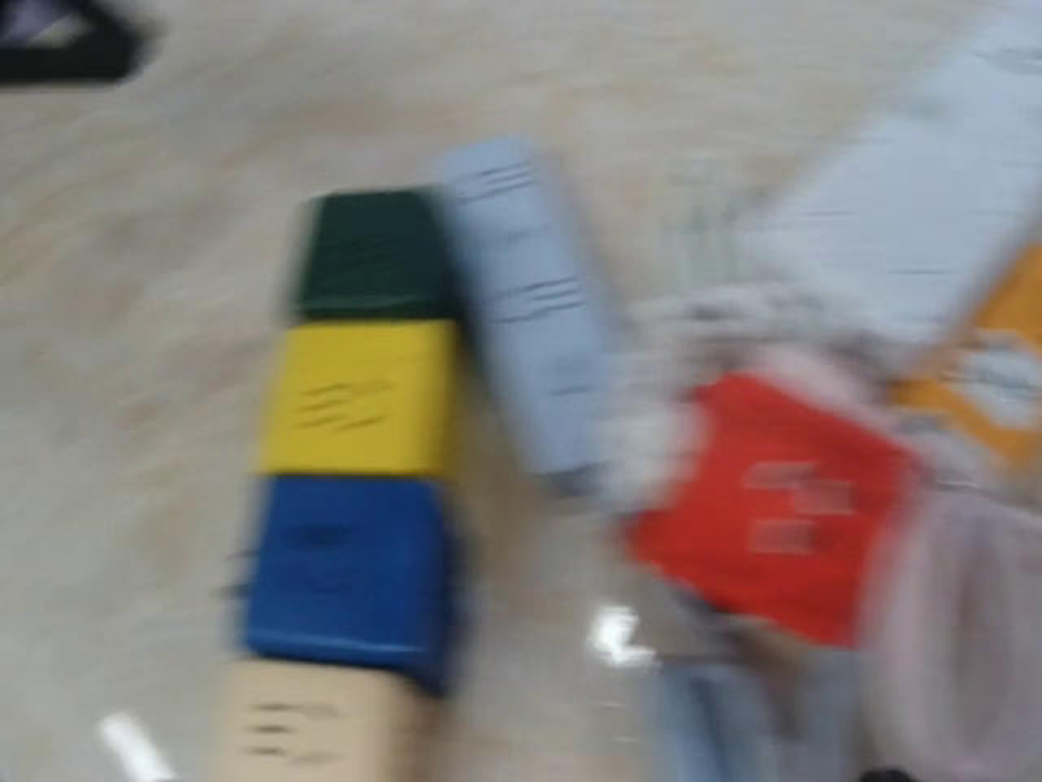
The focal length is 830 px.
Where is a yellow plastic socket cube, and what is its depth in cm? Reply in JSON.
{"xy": [363, 390], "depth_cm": 27.6}
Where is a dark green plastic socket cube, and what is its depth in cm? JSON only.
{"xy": [378, 251], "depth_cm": 29.6}
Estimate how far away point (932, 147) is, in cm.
32.0
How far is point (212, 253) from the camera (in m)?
0.405
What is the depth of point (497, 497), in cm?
31.5
